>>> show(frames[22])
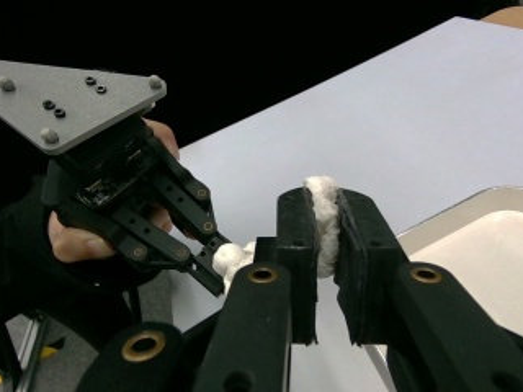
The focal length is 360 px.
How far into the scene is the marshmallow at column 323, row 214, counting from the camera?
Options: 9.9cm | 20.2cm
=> 9.9cm
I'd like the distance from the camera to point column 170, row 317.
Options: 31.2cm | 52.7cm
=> 31.2cm
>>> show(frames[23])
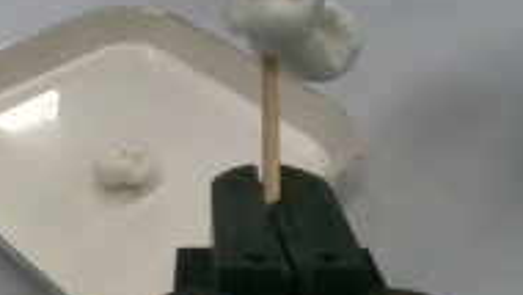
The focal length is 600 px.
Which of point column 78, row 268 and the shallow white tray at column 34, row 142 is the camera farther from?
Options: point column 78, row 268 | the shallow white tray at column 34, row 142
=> the shallow white tray at column 34, row 142
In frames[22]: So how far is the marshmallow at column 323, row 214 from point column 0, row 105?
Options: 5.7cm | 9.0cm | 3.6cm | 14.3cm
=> 14.3cm
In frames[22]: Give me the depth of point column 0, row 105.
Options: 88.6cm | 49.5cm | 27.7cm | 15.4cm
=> 15.4cm
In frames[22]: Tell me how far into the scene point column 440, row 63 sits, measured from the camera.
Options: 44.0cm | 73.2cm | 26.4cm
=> 44.0cm
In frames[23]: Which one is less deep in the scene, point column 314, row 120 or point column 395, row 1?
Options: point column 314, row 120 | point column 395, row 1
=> point column 314, row 120
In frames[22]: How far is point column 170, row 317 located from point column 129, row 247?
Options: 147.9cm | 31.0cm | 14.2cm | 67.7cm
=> 14.2cm
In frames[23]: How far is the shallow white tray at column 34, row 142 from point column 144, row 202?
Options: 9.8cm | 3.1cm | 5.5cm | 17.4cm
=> 5.5cm
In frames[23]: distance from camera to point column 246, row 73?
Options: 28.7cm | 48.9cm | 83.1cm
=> 28.7cm
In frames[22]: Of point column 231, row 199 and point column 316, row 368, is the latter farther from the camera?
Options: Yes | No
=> No
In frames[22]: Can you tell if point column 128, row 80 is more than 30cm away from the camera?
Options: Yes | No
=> No
